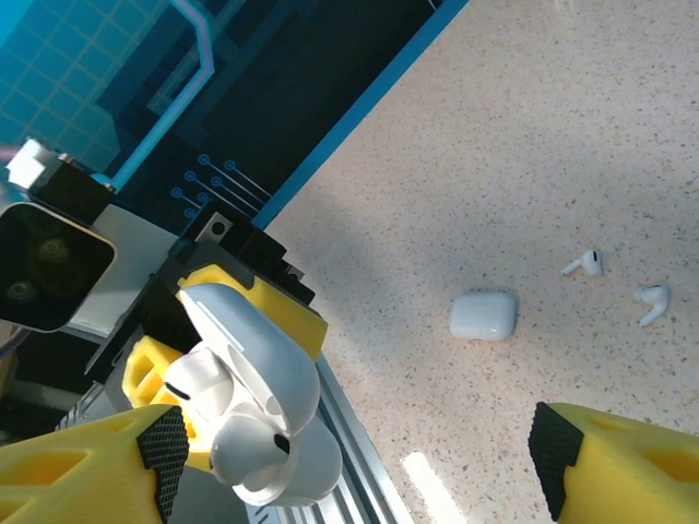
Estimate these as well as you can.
1. Were this image turned on its side counterclockwise, would the white earbud at pixel 656,295 be shown below or above the lid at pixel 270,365?
above
2. Would the lid lead if the lid and the white earbud at pixel 656,295 got reeled in toward the camera together?
yes
3. Putting the lid and the white earbud at pixel 656,295 in a lunchbox without changing their sideways order in the image, on which side does the lid end up: left or right?
left
